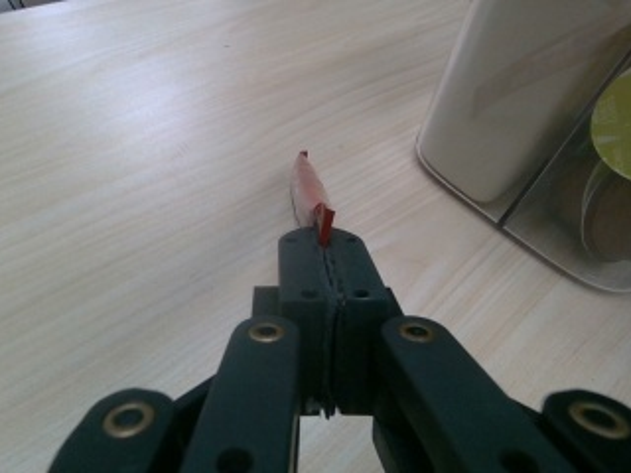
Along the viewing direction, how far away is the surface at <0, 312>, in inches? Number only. 6.7
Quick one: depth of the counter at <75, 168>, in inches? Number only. 8.9
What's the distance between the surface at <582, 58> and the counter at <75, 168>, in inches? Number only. 9.6
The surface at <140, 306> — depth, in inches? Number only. 7.2
